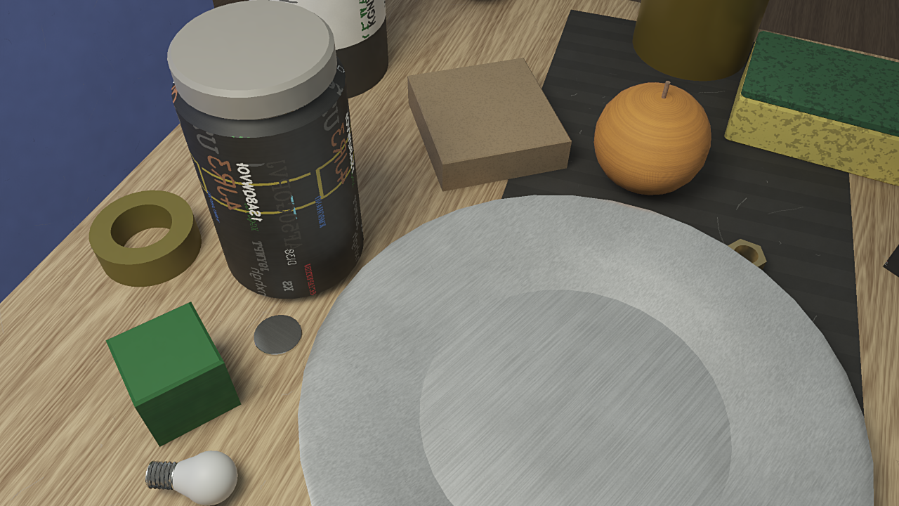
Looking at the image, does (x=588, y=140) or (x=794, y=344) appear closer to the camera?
(x=794, y=344)

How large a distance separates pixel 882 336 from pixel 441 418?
0.23 m

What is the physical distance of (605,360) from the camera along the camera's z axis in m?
0.37

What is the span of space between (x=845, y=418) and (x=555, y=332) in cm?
13.5

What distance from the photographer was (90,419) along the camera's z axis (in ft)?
1.14

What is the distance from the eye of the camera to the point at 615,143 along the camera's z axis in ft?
1.36

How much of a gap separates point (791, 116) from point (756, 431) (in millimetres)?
208

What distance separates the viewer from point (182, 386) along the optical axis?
12.53 inches

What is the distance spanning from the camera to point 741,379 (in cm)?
35.7

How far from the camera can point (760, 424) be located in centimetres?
34.1

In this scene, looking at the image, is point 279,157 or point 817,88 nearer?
point 279,157

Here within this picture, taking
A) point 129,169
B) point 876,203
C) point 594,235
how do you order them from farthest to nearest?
point 129,169, point 876,203, point 594,235

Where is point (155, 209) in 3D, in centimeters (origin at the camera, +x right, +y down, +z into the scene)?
(-16.4, -2.4, 41.4)

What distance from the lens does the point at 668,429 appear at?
13.52 inches

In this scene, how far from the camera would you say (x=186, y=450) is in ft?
1.11

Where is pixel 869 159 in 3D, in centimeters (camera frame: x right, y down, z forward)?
(25.4, -5.6, 44.9)

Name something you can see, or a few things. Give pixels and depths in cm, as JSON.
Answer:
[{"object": "jar", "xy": [271, 143], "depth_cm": 30.8}, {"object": "coin", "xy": [277, 335], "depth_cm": 37.7}]

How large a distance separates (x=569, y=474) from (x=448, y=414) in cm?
6.1
